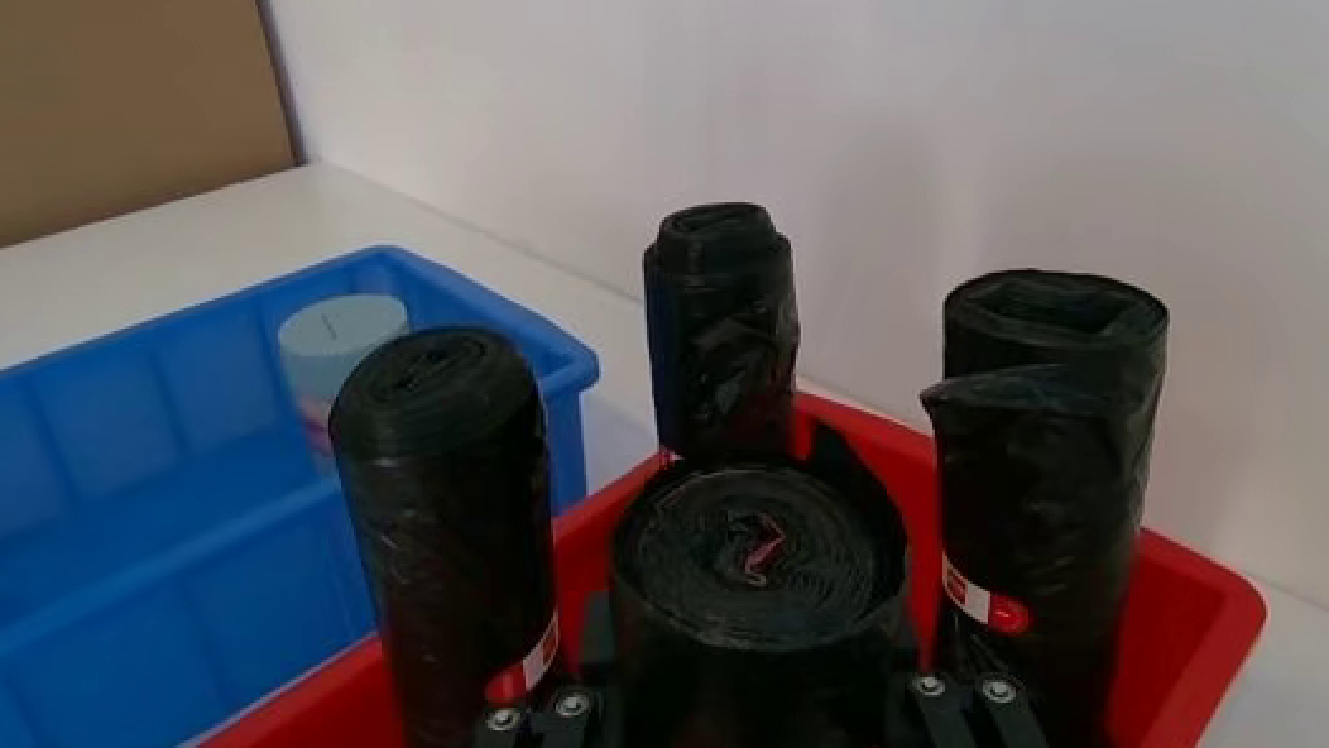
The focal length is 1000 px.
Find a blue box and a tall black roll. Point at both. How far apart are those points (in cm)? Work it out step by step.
Blue box: at (77, 466), depth: about 41.9 cm
Tall black roll: at (435, 420), depth: about 19.0 cm
Gap in the image plane: about 22.4 cm
Depth gap = 41.9 - 19.0 = 22.9 cm
Straight-line distance = sqrt(gap in the image plane^2 + depth gap^2) = sqrt(22.4^2 + 22.9^2) = 32.0 cm
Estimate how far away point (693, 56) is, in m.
0.483
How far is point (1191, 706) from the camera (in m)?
0.238
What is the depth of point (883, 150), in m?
0.424
